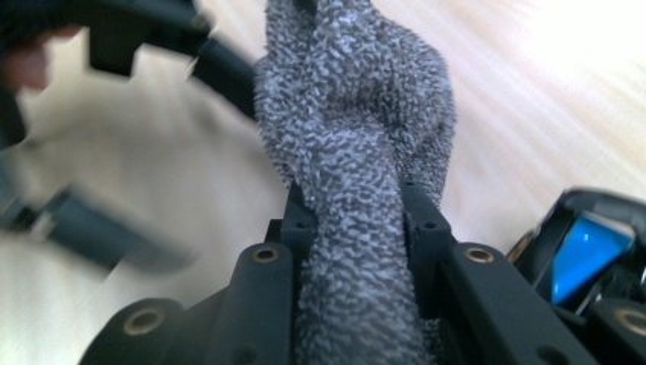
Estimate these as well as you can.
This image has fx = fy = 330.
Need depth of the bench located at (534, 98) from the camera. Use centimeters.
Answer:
17 centimeters
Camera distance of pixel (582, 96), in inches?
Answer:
7 inches
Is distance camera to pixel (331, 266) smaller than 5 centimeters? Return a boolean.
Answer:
false
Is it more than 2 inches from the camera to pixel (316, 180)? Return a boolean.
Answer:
true
